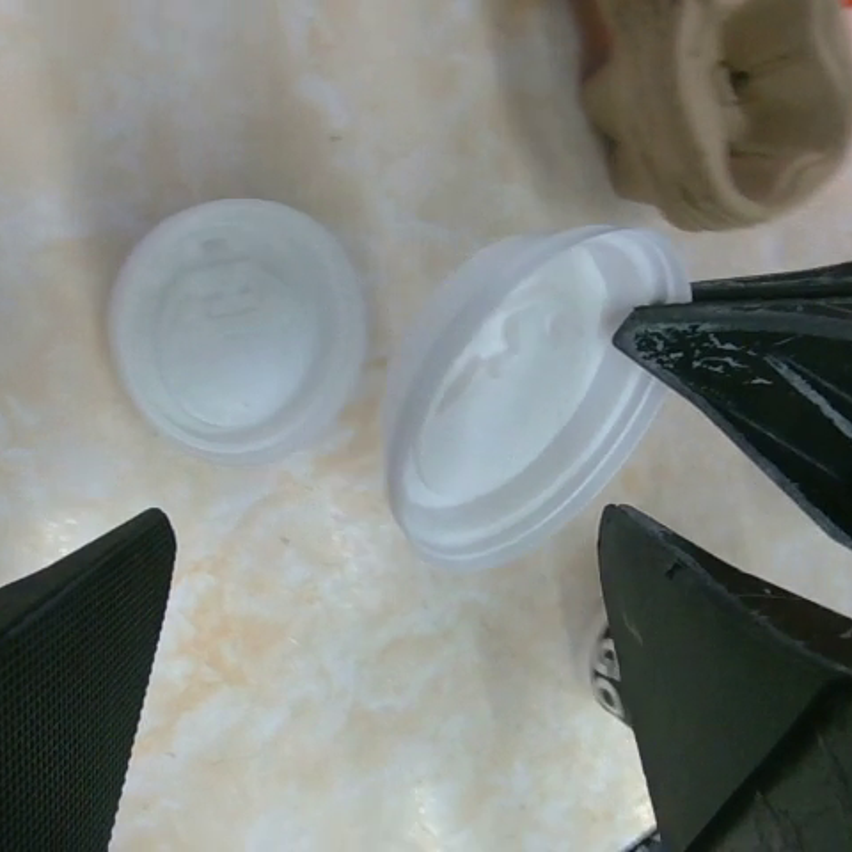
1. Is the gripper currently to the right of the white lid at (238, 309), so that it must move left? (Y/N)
Y
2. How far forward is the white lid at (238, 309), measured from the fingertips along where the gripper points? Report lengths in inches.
5.7 in
